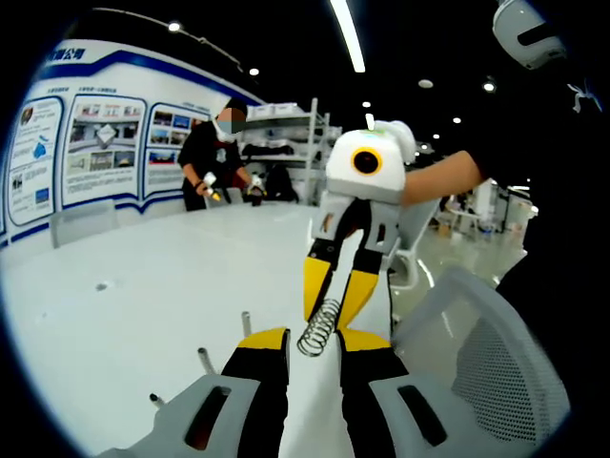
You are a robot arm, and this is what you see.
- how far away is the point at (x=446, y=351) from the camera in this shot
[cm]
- 18.9 centimetres
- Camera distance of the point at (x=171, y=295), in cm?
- 33.9 centimetres
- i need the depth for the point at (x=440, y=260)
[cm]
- 269.4 centimetres
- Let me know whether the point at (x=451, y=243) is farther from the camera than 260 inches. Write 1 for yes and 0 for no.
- 0
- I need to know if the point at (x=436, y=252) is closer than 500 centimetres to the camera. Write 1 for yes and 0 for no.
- 1
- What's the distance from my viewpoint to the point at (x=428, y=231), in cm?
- 452.1 centimetres
